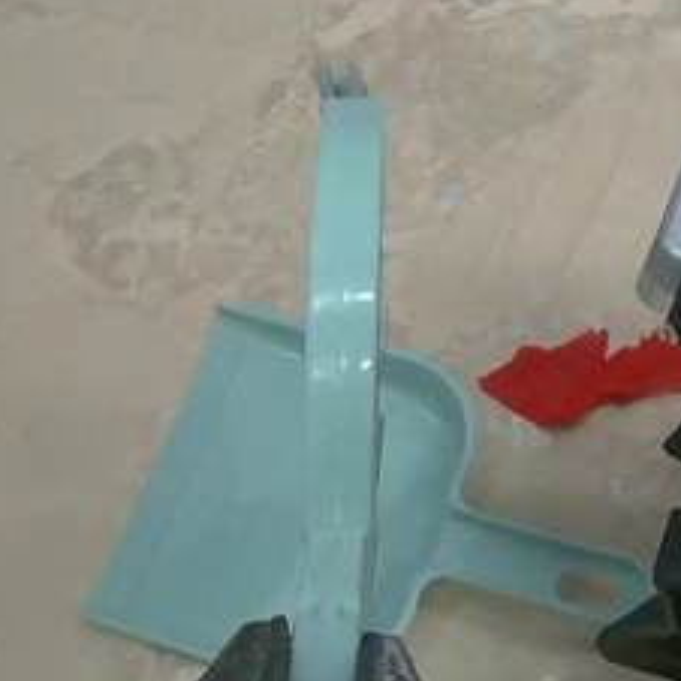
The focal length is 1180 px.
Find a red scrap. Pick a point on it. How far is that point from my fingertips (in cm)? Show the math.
Where the fingertips would meet: at (321, 650), depth ≈ 14.8 cm
Red scrap: at (552, 387), depth ≈ 48.2 cm
Forward = object depth - fingertip depth = 48.2 - 14.8 = 33.4 cm
Right of the fingertips ≈ 7.6 cm
Down from the fingertips ≈ -5.2 cm
Straight-line distance = sqrt(forward^2 + right^2 + down^2) = sqrt(33.4^2 + 7.6^2 + (-5.2)^2) = 34.6 cm
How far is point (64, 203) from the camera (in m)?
0.526
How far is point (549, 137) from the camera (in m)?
0.525
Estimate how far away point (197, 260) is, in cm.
51.2
